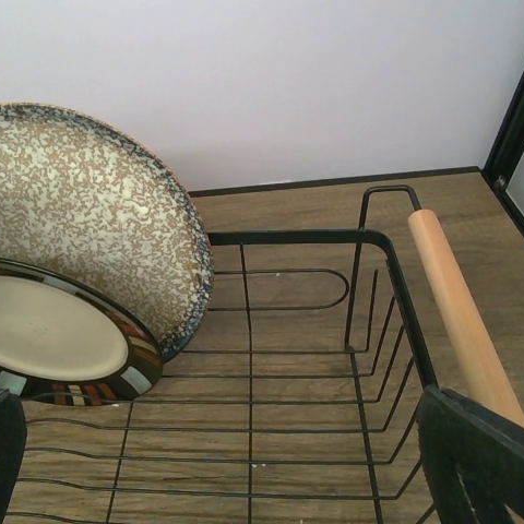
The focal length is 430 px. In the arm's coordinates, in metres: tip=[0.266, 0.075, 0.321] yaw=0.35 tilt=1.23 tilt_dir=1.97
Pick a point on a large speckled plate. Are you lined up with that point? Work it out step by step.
Large speckled plate: at (36, 185)
Spot straight below the gripper: below the image
Offset right in the image ≈ -0.162 m
Offset up in the image ≈ 0.244 m
Image right, in the arm's axes = (cos(yaw), sin(yaw)) = (cos(0.35), sin(0.35)) = (0.939, 0.343)
Image up, in the arm's axes = (-sin(yaw), cos(yaw)) = (-0.343, 0.939)
Move = offset right × image right + offset up × image up = -0.162 × (0.939, 0.343) + 0.244 × (-0.343, 0.939) = (-0.236, 0.174) m
Goal = tip + move = (0.266, 0.075) + (-0.236, 0.174) = (0.030, 0.249) m
Length of the move = √((-0.236)² + 0.174²) = 0.293 m
Lined up (within 0.02 m)? 0.293 ≥ 0.02, so no
